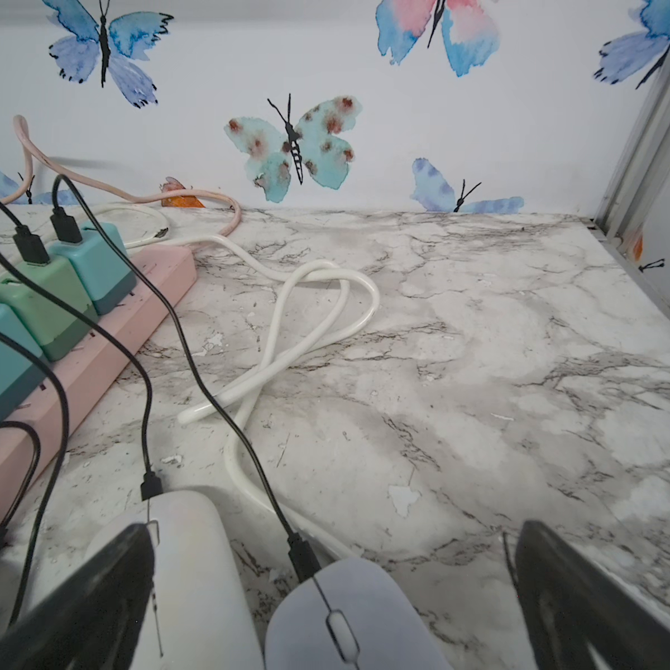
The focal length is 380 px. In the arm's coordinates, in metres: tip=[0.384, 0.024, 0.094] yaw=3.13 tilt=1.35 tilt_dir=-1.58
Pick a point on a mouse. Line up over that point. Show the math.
Mouse: at (357, 623)
Going straight down, the gripper lands at: (326, 621)
Offset right in the picture ≈ 0.011 m
Offset up in the picture ≈ -0.001 m
Picture right, in the arm's axes = (cos(yaw), sin(yaw)) = (cos(3.13), sin(3.13)) = (-1.000, 0.012)
Picture up, in the arm's axes = (-sin(yaw), cos(yaw)) = (-0.012, -1.000)
Move = offset right × picture right + offset up × picture up = 0.011 × (-1.000, 0.012) + (-0.001) × (-0.012, -1.000) = (-0.011, 0.001) m
Target = tip + move = (0.384, 0.024) + (-0.011, 0.001) = (0.373, 0.025) m
Length of the move = √((-0.011)² + 0.001²) = 0.011 m
Lined up to begin with (within 0.02 m)? 0.011 < 0.02, so yes
